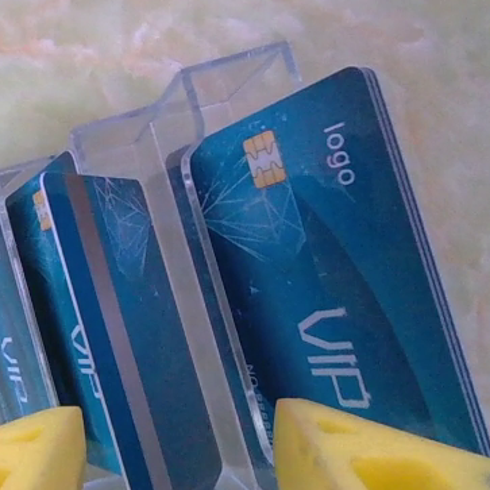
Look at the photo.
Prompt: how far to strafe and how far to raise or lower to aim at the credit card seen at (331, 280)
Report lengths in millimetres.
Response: Move 30 mm to the right and 18 mm up to align with the credit card seen at (331, 280).

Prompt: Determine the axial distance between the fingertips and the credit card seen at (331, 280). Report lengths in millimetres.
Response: Roughly 21 mm ahead of the tips.

